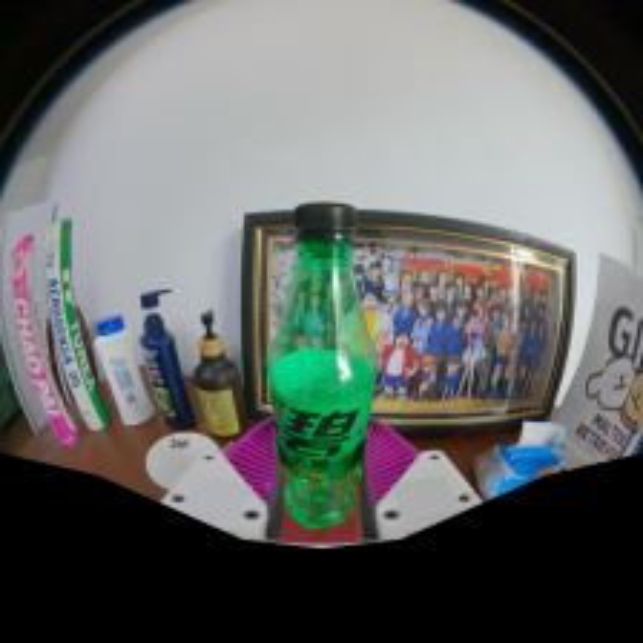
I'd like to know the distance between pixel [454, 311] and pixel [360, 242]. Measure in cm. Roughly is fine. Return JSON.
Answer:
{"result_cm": 18}
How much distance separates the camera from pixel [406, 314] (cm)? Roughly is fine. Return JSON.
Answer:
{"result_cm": 36}
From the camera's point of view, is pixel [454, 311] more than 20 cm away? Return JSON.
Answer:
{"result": true}
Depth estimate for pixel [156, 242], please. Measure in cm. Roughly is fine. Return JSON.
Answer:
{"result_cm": 46}
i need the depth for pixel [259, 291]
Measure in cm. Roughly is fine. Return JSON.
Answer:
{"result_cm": 38}
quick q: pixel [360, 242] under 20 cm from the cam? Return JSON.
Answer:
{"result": false}
